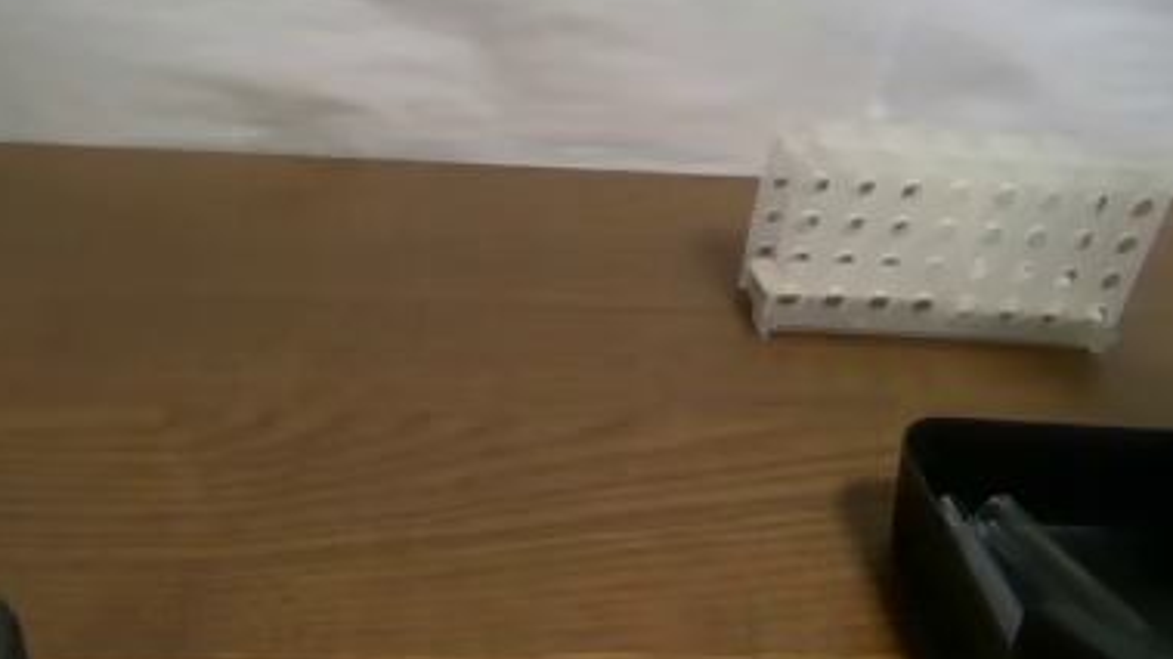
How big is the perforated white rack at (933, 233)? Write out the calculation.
Actual size ≈ 18.8 cm
Opposite edges: (751, 227), (1150, 242)
Size in the image = √((1150 - 751)² + (242 - 227)²) = 399 px
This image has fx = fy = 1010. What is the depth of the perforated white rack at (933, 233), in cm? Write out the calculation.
Distance = focal length × actual size / size in the image = 1010 × 18.8 / 399 = 47.6 cm
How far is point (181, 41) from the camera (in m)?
0.593
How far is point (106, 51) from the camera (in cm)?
59.5
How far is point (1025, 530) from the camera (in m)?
0.361
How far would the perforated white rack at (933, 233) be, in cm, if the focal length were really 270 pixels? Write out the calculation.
Distance = focal length × actual size / size in the image = 270 × 18.8 / 399 = 12.7 cm
